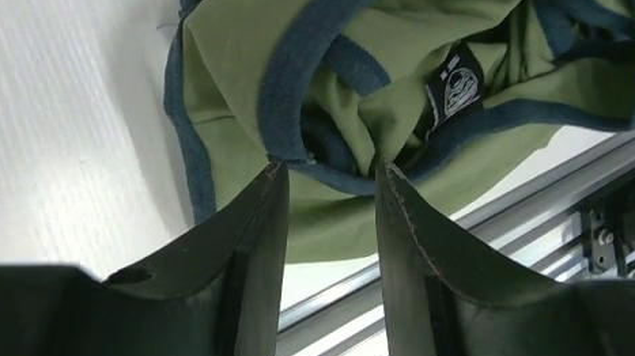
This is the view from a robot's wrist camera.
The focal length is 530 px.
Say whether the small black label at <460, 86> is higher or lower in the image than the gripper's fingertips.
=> The small black label at <460, 86> is higher in the image.
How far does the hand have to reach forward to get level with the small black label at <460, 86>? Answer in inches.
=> It's 3.5 in.
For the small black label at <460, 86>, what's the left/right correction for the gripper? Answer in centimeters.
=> It comes to 6.2 cm right.
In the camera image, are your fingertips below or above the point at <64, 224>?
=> In the camera image, the fingertips are above the point at <64, 224>.
